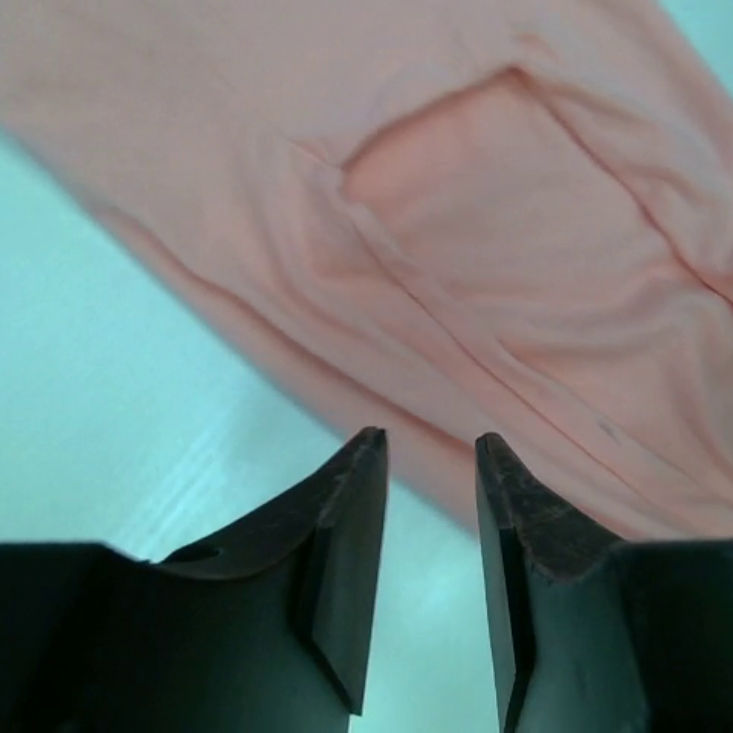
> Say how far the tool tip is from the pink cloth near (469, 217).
Approx. 0.141 m.
